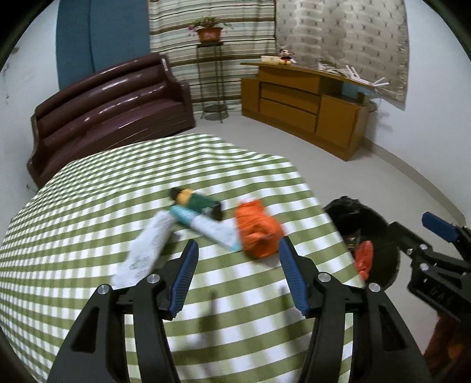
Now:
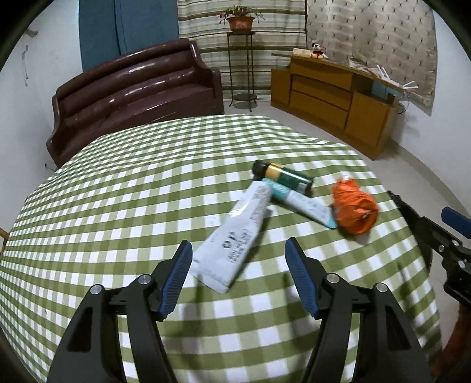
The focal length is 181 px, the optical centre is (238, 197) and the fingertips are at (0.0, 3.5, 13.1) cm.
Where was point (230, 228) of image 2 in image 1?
[136, 252]
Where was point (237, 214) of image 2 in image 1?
[141, 240]
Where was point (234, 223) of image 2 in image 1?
[138, 248]
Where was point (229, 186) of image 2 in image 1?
[150, 213]
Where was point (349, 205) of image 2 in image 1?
[244, 230]
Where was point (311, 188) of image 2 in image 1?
[220, 210]
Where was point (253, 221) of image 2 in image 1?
[152, 247]
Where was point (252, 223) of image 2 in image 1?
[152, 248]
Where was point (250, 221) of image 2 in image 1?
[150, 247]
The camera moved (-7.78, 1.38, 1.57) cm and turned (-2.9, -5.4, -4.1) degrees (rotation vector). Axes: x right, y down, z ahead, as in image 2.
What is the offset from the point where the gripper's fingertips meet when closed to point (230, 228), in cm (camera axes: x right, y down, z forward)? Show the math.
In image 1: (136, 252)
Lens distortion: too large to triangulate
Estimated depth ≈ 13.9 cm
Right of the camera = (x − centre x) × depth ÷ focal length = (230 − 238) × 13.9 ÷ 181 = -0.6 cm
Down from the camera = (y − centre y) × depth ÷ focal length = (228 − 197) × 13.9 ÷ 181 = 2.4 cm
Offset = (right, down, depth) − fingertips = (-0.6, 2.4, 13.9) − (0.0, 3.5, 13.1) = (-0.6, -1.1, 0.8) cm
Would the fingertips close on that exact spot? maybe
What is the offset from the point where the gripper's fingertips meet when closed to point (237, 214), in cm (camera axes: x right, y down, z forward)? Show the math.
In image 1: (141, 240)
Lens distortion: too large to triangulate
Estimated depth ≈ 14.3 cm
Right of the camera = (x − centre x) × depth ÷ focal length = (237 − 238) × 14.3 ÷ 181 = -0.1 cm
Down from the camera = (y − centre y) × depth ÷ focal length = (214 − 197) × 14.3 ÷ 181 = 1.3 cm
Offset = (right, down, depth) − fingertips = (-0.1, 1.3, 14.3) − (0.0, 3.5, 13.1) = (-0.1, -2.2, 1.2) cm
Would the fingertips close on that exact spot? no
